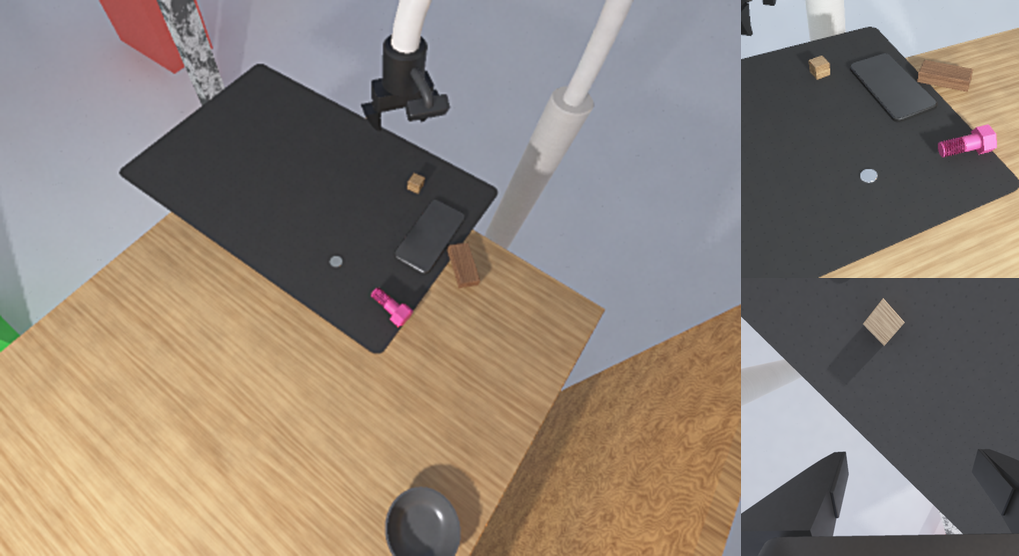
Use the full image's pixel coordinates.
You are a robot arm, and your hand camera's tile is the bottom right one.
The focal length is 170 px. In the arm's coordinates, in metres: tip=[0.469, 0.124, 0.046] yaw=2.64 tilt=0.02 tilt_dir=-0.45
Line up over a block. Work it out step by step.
Block: at (883, 322)
Where the gripper would land: (898, 405)
Offset right in the image ≈ -0.015 m
Offset up in the image ≈ 0.077 m
Image right, in the arm's axes = (cos(yaw), sin(yaw)) = (cos(2.64), sin(2.64)) = (-0.877, 0.481)
Image up, in the arm's axes = (-sin(yaw), cos(yaw)) = (-0.481, -0.877)
Move = offset right × image right + offset up × image up = -0.015 × (-0.877, 0.481) + 0.077 × (-0.481, -0.877) = (-0.024, -0.075) m
Goal = tip + move = (0.469, 0.124) + (-0.024, -0.075) = (0.445, 0.049) m
Length of the move = √((-0.024)² + (-0.075)²) = 0.079 m
Lined up before the move (within 0.02 m)? 0.079 ≥ 0.02, so no
